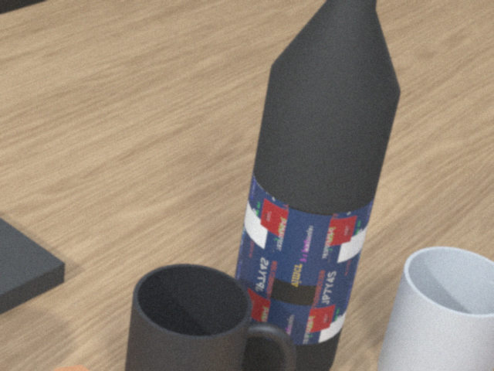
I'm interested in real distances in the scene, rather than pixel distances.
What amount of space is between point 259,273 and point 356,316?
0.509 feet

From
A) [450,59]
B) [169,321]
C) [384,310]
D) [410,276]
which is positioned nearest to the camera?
[169,321]

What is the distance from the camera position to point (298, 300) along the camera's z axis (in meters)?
0.717

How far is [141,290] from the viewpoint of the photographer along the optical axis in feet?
2.223

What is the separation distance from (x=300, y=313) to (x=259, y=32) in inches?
26.32

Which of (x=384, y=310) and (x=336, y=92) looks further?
(x=384, y=310)

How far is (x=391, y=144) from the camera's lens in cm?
111.2

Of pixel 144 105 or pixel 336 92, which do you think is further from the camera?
pixel 144 105

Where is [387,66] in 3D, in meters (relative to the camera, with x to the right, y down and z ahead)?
(0.091, -0.077, 0.654)

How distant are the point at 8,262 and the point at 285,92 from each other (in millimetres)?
288

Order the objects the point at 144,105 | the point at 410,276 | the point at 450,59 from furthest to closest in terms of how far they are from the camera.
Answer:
the point at 450,59
the point at 144,105
the point at 410,276

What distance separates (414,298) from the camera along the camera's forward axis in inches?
28.59

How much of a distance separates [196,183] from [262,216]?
0.954 ft

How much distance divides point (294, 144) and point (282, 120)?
0.058 ft

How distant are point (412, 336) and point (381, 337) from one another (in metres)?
0.090

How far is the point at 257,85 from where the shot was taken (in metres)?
1.189

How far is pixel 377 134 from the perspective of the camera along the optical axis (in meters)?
0.659

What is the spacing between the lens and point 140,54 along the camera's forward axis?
121.4 centimetres

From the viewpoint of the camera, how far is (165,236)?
0.900 metres

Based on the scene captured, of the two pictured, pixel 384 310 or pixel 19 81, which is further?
pixel 19 81

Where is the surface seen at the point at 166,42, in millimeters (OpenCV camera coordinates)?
(-100, -177, 1255)

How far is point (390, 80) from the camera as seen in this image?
0.655 m

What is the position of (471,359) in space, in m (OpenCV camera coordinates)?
(0.161, 0.125, 0.730)
